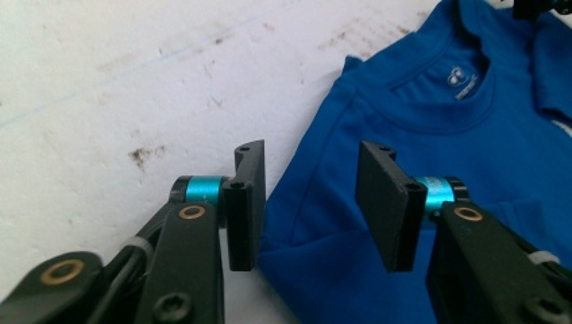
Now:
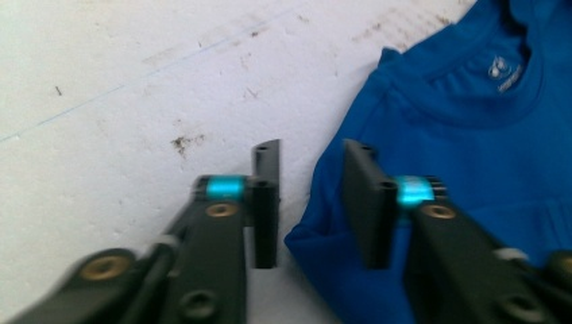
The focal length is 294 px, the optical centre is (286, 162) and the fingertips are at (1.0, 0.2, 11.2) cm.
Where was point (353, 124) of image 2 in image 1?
[319, 133]
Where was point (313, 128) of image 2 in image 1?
[279, 137]
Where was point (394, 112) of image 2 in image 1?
[359, 120]
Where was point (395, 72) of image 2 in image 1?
[360, 80]
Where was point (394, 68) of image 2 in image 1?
[358, 76]
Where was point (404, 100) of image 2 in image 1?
[368, 108]
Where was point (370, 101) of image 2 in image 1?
[335, 109]
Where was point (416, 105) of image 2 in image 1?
[380, 113]
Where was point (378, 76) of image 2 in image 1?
[343, 84]
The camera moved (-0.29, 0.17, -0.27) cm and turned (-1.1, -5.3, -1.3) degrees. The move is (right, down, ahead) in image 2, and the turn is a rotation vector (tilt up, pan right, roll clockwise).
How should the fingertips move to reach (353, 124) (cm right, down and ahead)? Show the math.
Same point in image 1: (319, 133)
Lens distortion: small
Corrected for the turn = (319, 133) rotated by (1.1, 5.3, 1.3) degrees = (348, 128)
Shift in x = 348 − 353 = -5 px, too small to triangulate
Depth by eye ≈ 11.7 cm
Right of the camera = (x − centre x) × depth ÷ focal length = (353 − 286) × 11.7 ÷ 294 = 2.7 cm
Down from the camera = (y − centre y) × depth ÷ focal length = (124 − 162) × 11.7 ÷ 294 = -1.5 cm
Offset = (right, down, depth) − fingertips = (2.7, -1.5, 11.7) − (1.0, 0.2, 11.2) = (1.7, -1.7, 0.5) cm
Between the fingers? maybe
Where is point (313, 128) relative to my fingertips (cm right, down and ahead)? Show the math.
Same point in image 1: (279, 137)
Lens distortion: small
Corrected for the turn = (279, 137) rotated by (1.1, 5.3, 1.3) degrees = (307, 131)
Shift in x = 307 − 313 = -6 px, too small to triangulate
Depth by eye ≈ 13.5 cm
Right of the camera = (x − centre x) × depth ÷ focal length = (313 − 286) × 13.5 ÷ 294 = 1.2 cm
Down from the camera = (y − centre y) × depth ÷ focal length = (128 − 162) × 13.5 ÷ 294 = -1.6 cm
Offset = (right, down, depth) − fingertips = (1.2, -1.6, 13.5) − (1.0, 0.2, 11.2) = (0.2, -1.8, 2.3) cm
Between the fingers? no
